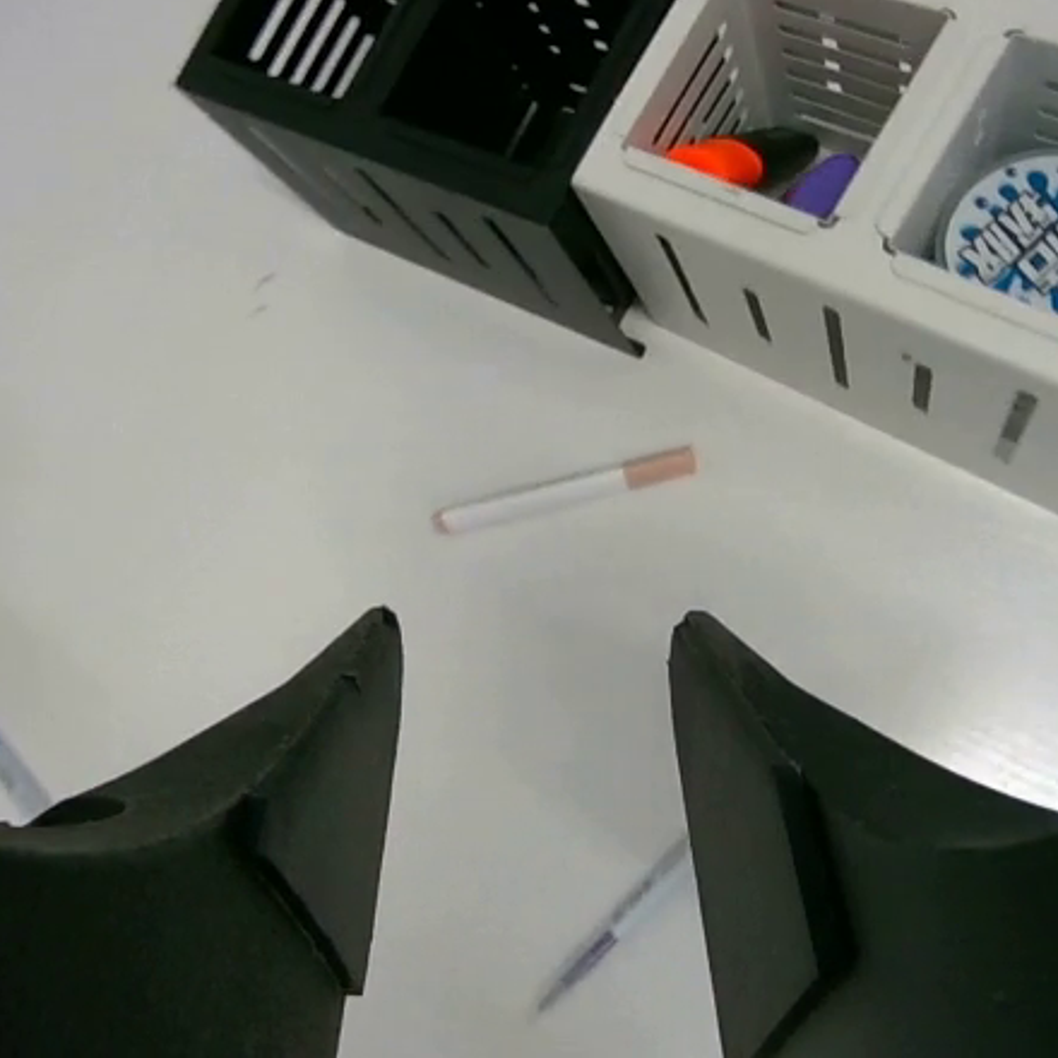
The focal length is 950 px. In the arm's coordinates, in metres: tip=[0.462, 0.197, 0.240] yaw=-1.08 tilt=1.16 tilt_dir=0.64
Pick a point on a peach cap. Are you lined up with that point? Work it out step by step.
Peach cap: pixel (662, 467)
Spot straight below the gripper: (753, 707)
Offset right in the picture ≈ -0.031 m
Offset up in the picture ≈ 0.101 m
Picture right, in the arm's axes = (cos(yaw), sin(yaw)) = (cos(-1.08), sin(-1.08)) = (0.471, -0.882)
Picture up, in the arm's axes = (-sin(yaw), cos(yaw)) = (0.882, 0.471)
Move = offset right · picture right + offset up · picture up = -0.031 · (0.471, -0.882) + 0.101 · (0.882, 0.471) = (0.074, 0.075) m
New position = tip + move = (0.462, 0.197) + (0.074, 0.075) = (0.536, 0.272) m
Length of the move = √(0.074² + 0.075²) = 0.105 m
Lined up (within 0.02 m)? 0.105 ≥ 0.02, so no
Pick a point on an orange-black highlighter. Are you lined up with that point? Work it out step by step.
Orange-black highlighter: pixel (729, 152)
Spot straight below the gripper: (753, 707)
Offset right in the picture ≈ 0.019 m, ignoring height (the point only appears left of the landing spot because of the viewpoint)
Offset up in the picture ≈ 0.182 m
Picture right, in the arm's axes = (cos(yaw), sin(yaw)) = (cos(-1.08), sin(-1.08)) = (0.471, -0.882)
Picture up, in the arm's axes = (-sin(yaw), cos(yaw)) = (0.882, 0.471)
Move = offset right · picture right + offset up · picture up = 0.019 · (0.471, -0.882) + 0.182 · (0.882, 0.471) = (0.169, 0.069) m
New position = tip + move = (0.462, 0.197) + (0.169, 0.069) = (0.631, 0.266) m
Length of the move = √(0.169² + 0.069²) = 0.183 m
Lined up (within 0.02 m)? 0.183 ≥ 0.02, so no
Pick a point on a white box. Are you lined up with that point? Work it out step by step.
White box: pixel (837, 347)
Spot straight below the gripper: (753, 707)
Offset right in the picture ≈ 0.047 m
Offset up in the picture ≈ 0.114 m
Picture right, in the arm's axes = (cos(yaw), sin(yaw)) = (cos(-1.08), sin(-1.08)) = (0.471, -0.882)
Picture up, in the arm's axes = (-sin(yaw), cos(yaw)) = (0.882, 0.471)
Move = offset right · picture right + offset up · picture up = 0.047 · (0.471, -0.882) + 0.114 · (0.882, 0.471) = (0.123, 0.012) m
New position = tip + move = (0.462, 0.197) + (0.123, 0.012) = (0.585, 0.209) m
Length of the move = √(0.123² + 0.012²) = 0.124 m
Lined up (within 0.02 m)? 0.124 ≥ 0.02, so no
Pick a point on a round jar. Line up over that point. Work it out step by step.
Round jar: pixel (1042, 229)
Spot straight below the gripper: (753, 707)
Offset right in the picture ≈ 0.112 m
Offset up in the picture ≈ 0.137 m
Picture right, in the arm's axes = (cos(yaw), sin(yaw)) = (cos(-1.08), sin(-1.08)) = (0.471, -0.882)
Picture up, in the arm's axes = (-sin(yaw), cos(yaw)) = (0.882, 0.471)
Move = offset right · picture right + offset up · picture up = 0.112 · (0.471, -0.882) + 0.137 · (0.882, 0.471) = (0.174, -0.034) m
New position = tip + move = (0.462, 0.197) + (0.174, -0.034) = (0.636, 0.163) m
Length of the move = √(0.174² + (-0.034)²) = 0.177 m
Lined up to begin with (within 0.02 m)? 0.177 ≥ 0.02, so no
